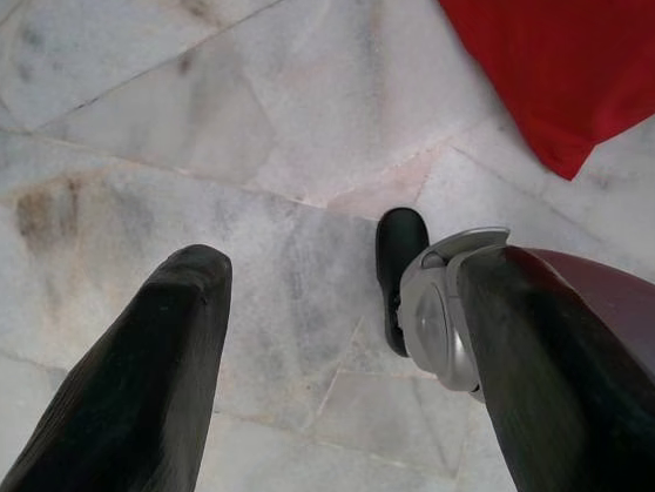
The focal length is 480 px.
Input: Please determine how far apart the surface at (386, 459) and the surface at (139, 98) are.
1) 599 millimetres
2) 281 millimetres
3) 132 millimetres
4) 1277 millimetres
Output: 1) 599 millimetres
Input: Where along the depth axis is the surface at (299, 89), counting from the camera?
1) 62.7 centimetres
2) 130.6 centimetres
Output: 1) 62.7 centimetres
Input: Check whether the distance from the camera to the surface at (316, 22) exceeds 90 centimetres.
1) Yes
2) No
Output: 2) No
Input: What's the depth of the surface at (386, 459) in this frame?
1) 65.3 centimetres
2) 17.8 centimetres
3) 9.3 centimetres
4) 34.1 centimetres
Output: 1) 65.3 centimetres
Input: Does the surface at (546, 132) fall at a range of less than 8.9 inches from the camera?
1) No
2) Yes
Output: 1) No
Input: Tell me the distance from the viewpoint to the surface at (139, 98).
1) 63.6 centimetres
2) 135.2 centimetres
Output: 1) 63.6 centimetres
